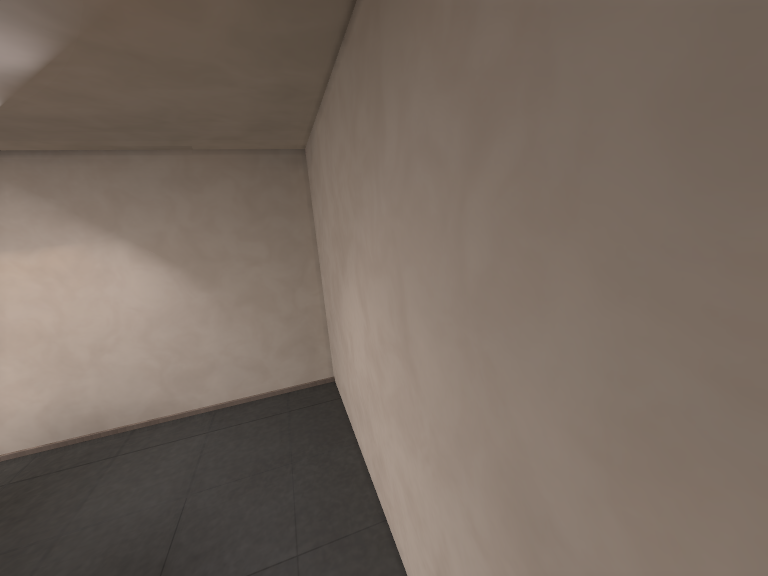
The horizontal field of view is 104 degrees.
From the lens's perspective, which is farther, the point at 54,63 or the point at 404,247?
the point at 54,63

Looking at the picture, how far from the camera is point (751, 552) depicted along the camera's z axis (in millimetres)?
314

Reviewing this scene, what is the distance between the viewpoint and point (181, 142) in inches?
109.83

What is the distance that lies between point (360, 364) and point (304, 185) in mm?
2282

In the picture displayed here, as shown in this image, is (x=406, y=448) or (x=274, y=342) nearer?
(x=406, y=448)

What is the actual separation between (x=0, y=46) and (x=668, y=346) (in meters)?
2.42

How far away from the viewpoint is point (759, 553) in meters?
0.31

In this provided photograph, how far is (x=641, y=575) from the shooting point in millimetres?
429

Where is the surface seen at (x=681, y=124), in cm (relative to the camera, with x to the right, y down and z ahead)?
(31.3, -17.2, 31.7)

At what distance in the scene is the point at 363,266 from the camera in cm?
167.0

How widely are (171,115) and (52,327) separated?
2500 millimetres

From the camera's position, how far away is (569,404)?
503 mm

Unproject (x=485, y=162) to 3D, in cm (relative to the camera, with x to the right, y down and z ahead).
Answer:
(20.6, -25.5, 61.1)

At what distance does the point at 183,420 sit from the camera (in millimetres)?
3370

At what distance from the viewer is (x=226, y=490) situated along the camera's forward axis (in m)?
2.41

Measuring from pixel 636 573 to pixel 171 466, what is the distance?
11.267 feet

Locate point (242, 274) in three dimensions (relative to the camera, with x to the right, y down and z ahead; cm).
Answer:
(-160.5, -15.3, 341.7)

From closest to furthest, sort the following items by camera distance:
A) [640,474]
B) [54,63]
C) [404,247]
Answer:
[640,474] < [404,247] < [54,63]

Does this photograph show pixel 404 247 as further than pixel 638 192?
Yes

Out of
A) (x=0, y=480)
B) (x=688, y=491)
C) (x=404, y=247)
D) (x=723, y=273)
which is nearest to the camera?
(x=723, y=273)

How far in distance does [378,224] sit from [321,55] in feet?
3.21

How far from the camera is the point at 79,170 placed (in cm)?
279.8

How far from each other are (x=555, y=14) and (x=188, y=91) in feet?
6.98
